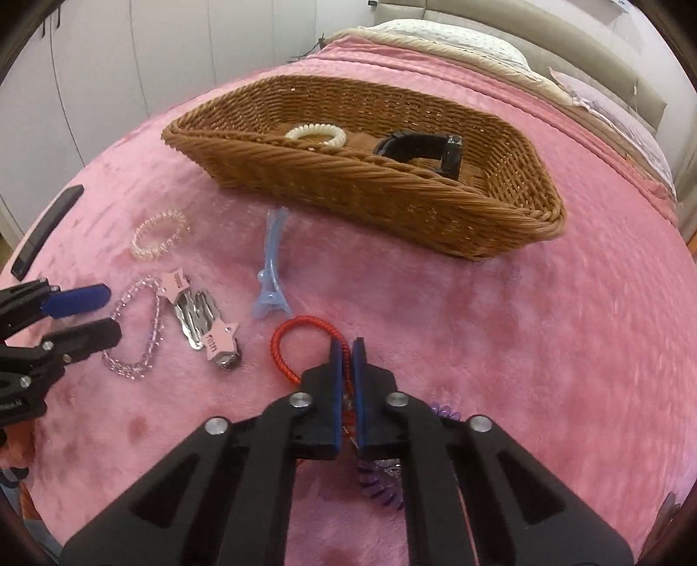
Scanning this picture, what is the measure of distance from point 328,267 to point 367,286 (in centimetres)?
2.6

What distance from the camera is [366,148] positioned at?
232 mm

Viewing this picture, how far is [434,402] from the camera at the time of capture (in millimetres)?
113

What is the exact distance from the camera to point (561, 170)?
302 mm

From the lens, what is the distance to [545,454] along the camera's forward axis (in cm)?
9.2

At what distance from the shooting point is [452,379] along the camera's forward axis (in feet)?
0.396

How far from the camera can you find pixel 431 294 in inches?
5.88

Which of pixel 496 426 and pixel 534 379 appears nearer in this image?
pixel 496 426

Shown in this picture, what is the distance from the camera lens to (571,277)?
0.542ft

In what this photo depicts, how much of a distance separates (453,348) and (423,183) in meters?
0.084

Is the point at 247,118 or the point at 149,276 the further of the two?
the point at 247,118

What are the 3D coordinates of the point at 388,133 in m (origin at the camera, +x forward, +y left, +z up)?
(0.243, -0.042, 0.153)

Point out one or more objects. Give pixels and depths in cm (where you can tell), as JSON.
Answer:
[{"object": "red cord", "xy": [301, 340]}, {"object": "purple spiral hair tie", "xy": [384, 488]}, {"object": "basket", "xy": [392, 200], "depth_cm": 14.0}, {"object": "cream spiral hair tie", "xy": [317, 135]}, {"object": "flat black phone-like slab", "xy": [46, 231]}]

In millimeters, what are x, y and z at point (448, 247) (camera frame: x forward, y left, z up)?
(159, -63, 22)

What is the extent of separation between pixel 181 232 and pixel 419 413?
0.189 m

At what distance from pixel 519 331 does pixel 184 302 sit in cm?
19.8

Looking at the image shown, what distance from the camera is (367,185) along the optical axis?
131 millimetres

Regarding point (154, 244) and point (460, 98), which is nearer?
point (154, 244)
